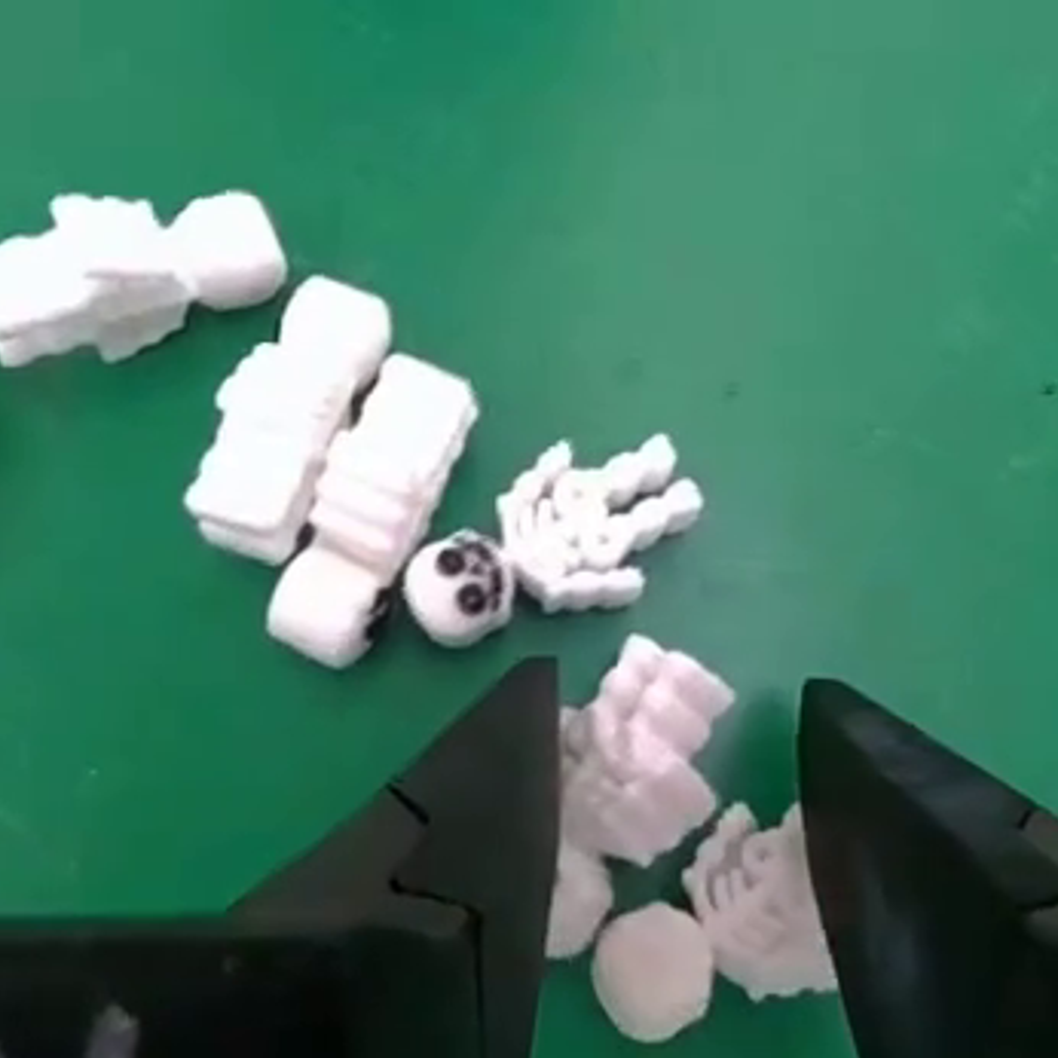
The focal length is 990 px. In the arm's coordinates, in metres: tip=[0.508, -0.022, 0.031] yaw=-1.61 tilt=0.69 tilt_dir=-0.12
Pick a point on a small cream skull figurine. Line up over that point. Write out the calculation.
Small cream skull figurine: at (457, 570)
Going straight down, the gripper lands at: (669, 723)
Error right in the picture ≈ -0.024 m
Error up in the picture ≈ 0.013 m
Picture right, in the arm's axes = (cos(yaw), sin(yaw)) = (cos(-1.61), sin(-1.61)) = (-0.039, -0.999)
Picture up, in the arm's axes = (-sin(yaw), cos(yaw)) = (0.999, -0.039)
Move = error right × picture right + error up × picture up = -0.024 × (-0.039, -0.999) + 0.013 × (0.999, -0.039) = (0.014, 0.023) m
Target = tip + move = (0.508, -0.022) + (0.014, 0.023) = (0.522, 0.001) m
Length of the move = √(0.014² + 0.023²) = 0.027 m
Lined up to begin with (within 0.02 m)? 0.027 ≥ 0.02, so no
